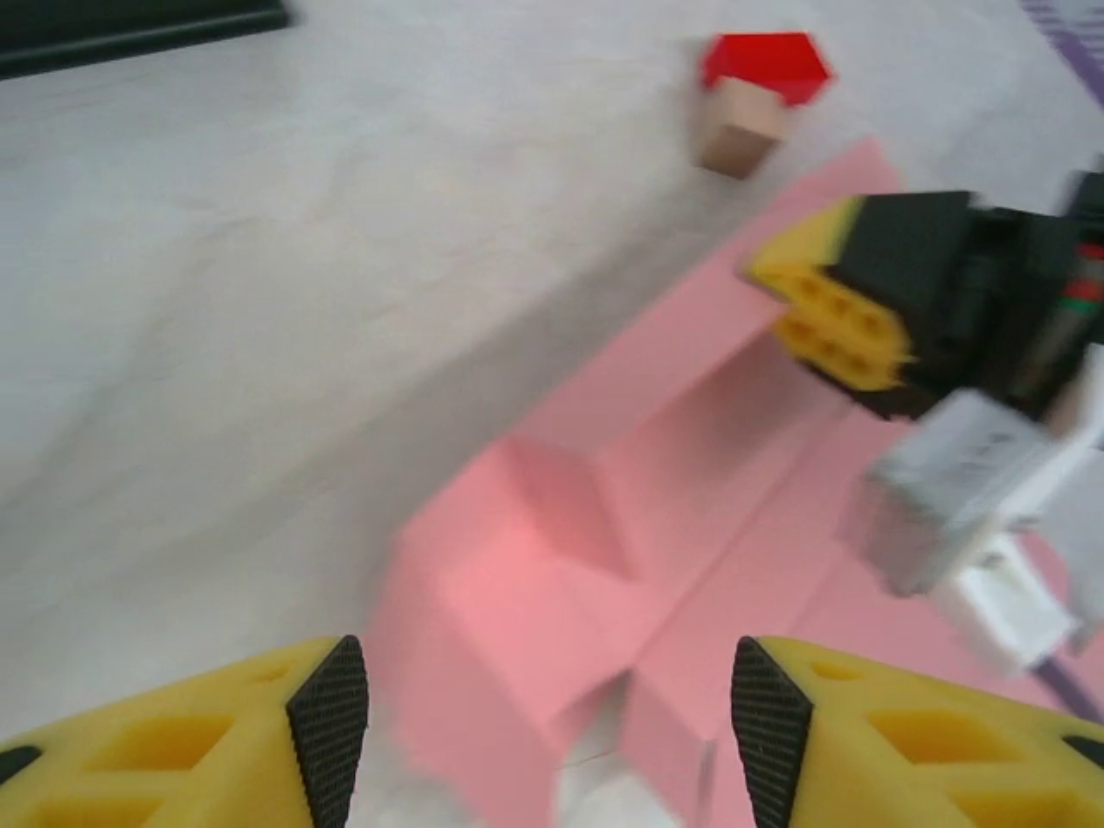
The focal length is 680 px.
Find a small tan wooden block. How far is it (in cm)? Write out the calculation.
Position in the image: (746, 116)
Edges: (701, 116), (778, 142)
Span in pixels = sqrt((778 - 701)^2 + (142 - 116)^2) = 81 px
Real span ≈ 3.9 cm
Depth = focal length * real span / span in pixels = 680 * 3.9 / 81 = 32.7 cm
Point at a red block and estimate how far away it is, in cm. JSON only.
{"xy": [780, 61], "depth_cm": 34.4}
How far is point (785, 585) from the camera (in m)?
0.266
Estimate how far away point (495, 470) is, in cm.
20.4
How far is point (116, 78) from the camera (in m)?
0.250
